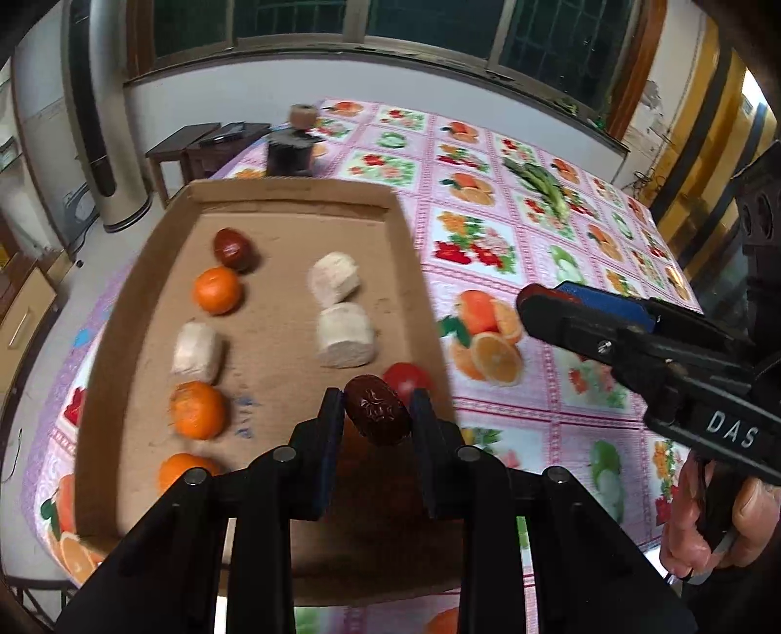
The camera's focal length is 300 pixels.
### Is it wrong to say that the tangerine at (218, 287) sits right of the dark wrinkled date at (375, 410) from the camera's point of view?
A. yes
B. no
A

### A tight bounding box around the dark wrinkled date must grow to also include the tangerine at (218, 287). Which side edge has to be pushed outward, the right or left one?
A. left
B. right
A

